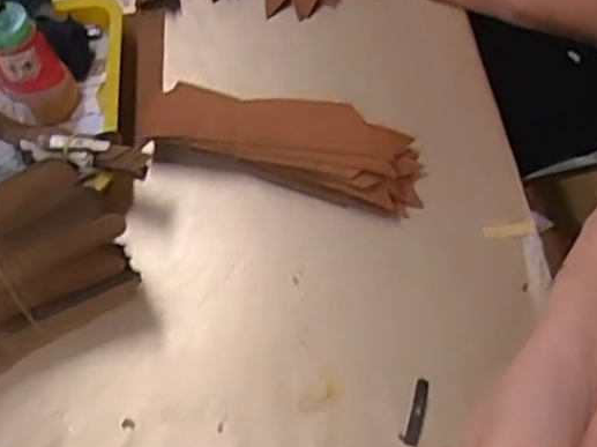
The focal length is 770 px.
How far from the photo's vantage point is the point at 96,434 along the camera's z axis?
618 millimetres

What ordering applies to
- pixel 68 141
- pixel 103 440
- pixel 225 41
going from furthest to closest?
1. pixel 225 41
2. pixel 68 141
3. pixel 103 440

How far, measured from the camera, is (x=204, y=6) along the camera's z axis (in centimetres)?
83.6

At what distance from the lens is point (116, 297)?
0.660 m

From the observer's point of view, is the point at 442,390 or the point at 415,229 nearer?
the point at 442,390

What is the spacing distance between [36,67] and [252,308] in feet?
0.988

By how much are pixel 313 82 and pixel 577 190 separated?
29.67 inches

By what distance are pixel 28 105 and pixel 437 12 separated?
42.7 centimetres

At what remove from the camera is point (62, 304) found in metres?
0.612

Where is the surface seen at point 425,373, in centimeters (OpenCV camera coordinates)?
(10.1, 11.9, 62.8)

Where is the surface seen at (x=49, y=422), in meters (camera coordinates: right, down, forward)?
(-0.203, 0.160, 0.626)

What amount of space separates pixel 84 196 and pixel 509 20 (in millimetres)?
488

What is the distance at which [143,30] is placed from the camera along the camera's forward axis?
32.59 inches

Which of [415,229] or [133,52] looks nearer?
[415,229]

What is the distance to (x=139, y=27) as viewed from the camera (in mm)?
826

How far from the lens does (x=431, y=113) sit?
72.8cm

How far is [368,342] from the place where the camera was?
64.4 cm

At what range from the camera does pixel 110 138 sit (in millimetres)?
681

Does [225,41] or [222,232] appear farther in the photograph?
[225,41]

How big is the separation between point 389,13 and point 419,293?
32.1 centimetres

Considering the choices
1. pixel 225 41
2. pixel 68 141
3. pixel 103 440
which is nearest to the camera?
pixel 103 440

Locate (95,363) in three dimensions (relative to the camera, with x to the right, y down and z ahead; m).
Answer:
(-0.171, 0.116, 0.646)

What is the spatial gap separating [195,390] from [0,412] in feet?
0.532
